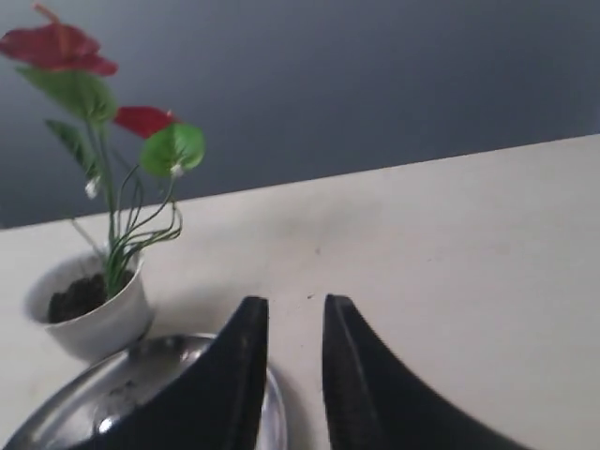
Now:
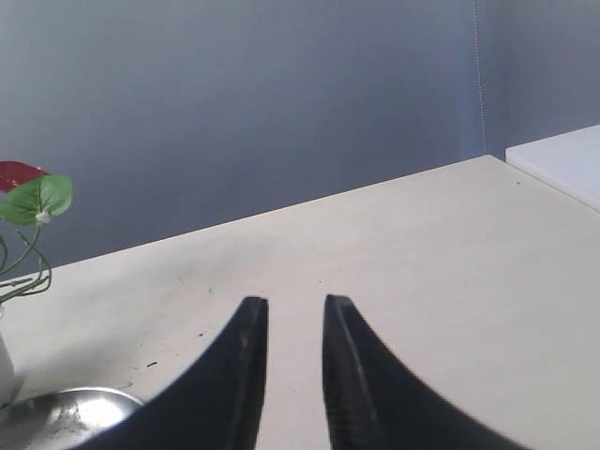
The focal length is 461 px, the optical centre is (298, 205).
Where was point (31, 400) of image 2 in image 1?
[168, 338]
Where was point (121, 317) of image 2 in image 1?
[236, 265]
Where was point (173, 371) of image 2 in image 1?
[285, 330]
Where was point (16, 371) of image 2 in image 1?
[149, 304]
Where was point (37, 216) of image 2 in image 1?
[172, 168]
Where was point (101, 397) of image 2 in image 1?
hidden
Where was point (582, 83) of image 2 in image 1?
out of view
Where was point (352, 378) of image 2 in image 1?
on the gripper
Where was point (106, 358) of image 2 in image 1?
[224, 305]
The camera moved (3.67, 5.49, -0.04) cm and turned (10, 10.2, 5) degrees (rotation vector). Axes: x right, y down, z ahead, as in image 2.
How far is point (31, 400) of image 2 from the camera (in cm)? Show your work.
Same point in image 1: (168, 338)
Lens distortion: small
With the camera's turn undone = (168, 338) rotated by (-10, -10.2, -5) degrees = (78, 461)
Shift in y = 461 - 400 = 61 px
Pixels from centre = 461 - 205 = 256 px
Depth = (focal length × move down - pixels from centre × move ahead) / shift = (461 × 5.49 - 256 × (-0.04)) / 61 = (2530.89 - (-10.24)) / 61 = 2541.13 / 61 = 41.7 cm
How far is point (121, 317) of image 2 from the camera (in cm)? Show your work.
Same point in image 1: (236, 265)
Lens distortion: small
With the camera's turn undone = (236, 265) rotated by (-10, -10.2, -5) degrees = (155, 364)
Shift in y = 364 - 317 = 47 px
Pixels from centre = 364 - 205 = 159 px
Depth = (focal length × move down - pixels from centre × move ahead) / shift = (461 × 5.49 - 159 × (-0.04)) / 47 = (2530.89 - (-6.36)) / 47 = 2537.25 / 47 = 54.0 cm
